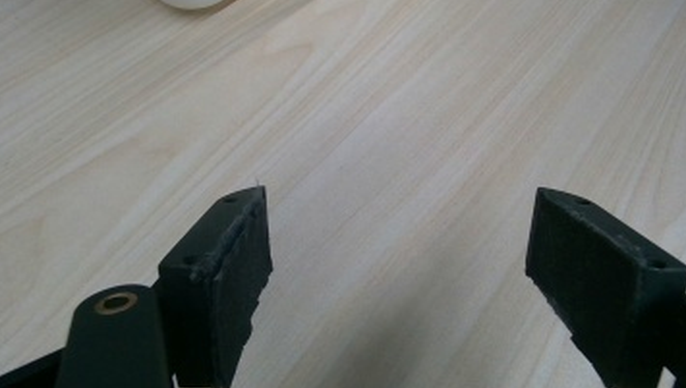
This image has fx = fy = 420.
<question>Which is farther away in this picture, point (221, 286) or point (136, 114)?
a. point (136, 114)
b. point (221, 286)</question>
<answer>a.</answer>
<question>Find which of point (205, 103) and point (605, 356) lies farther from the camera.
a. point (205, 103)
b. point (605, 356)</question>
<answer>a.</answer>
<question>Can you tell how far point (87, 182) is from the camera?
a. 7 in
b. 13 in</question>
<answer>a.</answer>
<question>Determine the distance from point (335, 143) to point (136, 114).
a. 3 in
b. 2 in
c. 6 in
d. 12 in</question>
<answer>a.</answer>
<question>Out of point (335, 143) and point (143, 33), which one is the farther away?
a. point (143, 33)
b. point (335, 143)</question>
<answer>a.</answer>
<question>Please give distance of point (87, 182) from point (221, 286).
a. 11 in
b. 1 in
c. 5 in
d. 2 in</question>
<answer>c.</answer>
